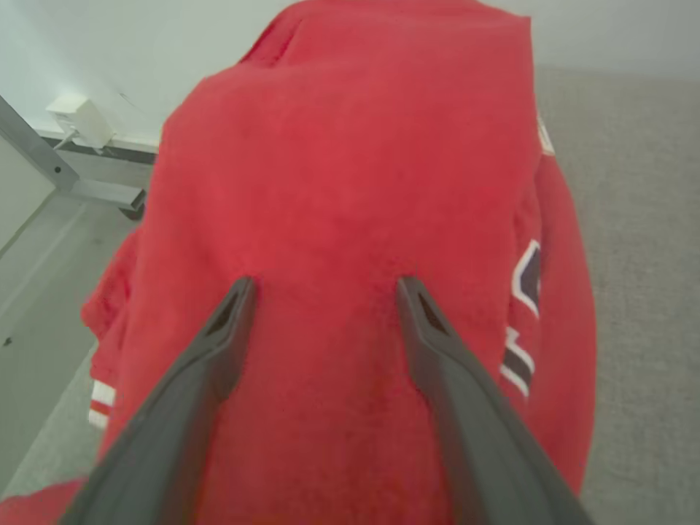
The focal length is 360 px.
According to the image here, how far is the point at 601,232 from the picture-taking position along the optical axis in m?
0.160

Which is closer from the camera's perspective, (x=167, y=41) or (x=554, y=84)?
(x=554, y=84)

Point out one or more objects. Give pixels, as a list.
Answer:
- red garment (351, 182)

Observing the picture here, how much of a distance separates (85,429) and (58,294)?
1.945 ft

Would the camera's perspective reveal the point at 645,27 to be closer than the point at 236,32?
Yes

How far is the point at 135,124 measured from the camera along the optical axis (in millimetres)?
628

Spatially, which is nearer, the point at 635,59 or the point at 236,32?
the point at 635,59

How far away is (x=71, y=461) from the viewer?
0.136m

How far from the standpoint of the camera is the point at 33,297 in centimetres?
58.2

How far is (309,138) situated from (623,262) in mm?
138

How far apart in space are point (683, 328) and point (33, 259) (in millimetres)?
898

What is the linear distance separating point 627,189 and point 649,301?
0.203 ft

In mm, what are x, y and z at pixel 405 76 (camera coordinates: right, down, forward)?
(24, -79, 156)

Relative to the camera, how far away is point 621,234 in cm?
15.9

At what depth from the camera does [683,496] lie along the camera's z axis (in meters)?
0.104

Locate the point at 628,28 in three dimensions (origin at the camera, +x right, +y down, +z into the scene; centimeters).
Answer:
(25.5, -21.5, 33.6)

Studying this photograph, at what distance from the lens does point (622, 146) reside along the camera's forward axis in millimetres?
192

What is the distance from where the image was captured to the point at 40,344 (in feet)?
1.718
